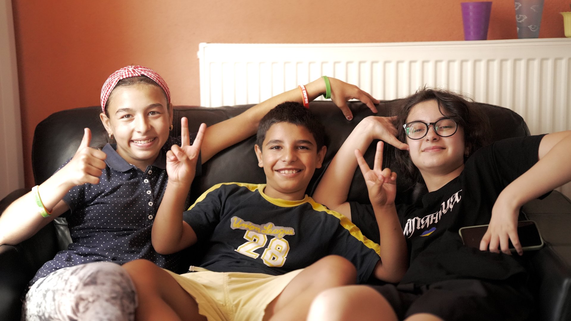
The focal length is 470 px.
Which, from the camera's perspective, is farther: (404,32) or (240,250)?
(404,32)

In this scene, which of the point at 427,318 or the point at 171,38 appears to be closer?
the point at 427,318

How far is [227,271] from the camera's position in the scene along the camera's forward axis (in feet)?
4.18

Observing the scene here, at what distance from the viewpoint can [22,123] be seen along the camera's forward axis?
2348mm

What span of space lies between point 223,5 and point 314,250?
1.45 m

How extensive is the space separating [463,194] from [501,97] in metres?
1.16

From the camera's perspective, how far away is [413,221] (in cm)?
138

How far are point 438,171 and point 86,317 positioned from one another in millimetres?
1014

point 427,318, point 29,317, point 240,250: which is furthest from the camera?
point 240,250

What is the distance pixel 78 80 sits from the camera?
2.33m

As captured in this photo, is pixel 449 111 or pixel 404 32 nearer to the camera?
pixel 449 111

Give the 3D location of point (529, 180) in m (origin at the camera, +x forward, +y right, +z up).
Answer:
(1.12, 0.58, -0.05)

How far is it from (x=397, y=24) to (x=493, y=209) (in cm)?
137

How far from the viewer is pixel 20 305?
3.71 feet

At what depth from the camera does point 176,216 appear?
123 cm

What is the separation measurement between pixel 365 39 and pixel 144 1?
1.08 m

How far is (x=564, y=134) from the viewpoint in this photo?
116 centimetres

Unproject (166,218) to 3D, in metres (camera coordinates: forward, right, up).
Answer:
(1.24, -0.31, -0.15)

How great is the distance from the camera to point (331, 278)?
104 centimetres

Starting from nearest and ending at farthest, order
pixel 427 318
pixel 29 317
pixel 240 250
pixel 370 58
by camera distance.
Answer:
pixel 427 318, pixel 29 317, pixel 240 250, pixel 370 58

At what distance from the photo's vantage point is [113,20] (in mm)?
2299

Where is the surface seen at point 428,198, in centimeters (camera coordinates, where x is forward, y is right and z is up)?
(139, 42, -11)

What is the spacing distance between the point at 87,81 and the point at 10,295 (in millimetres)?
1463
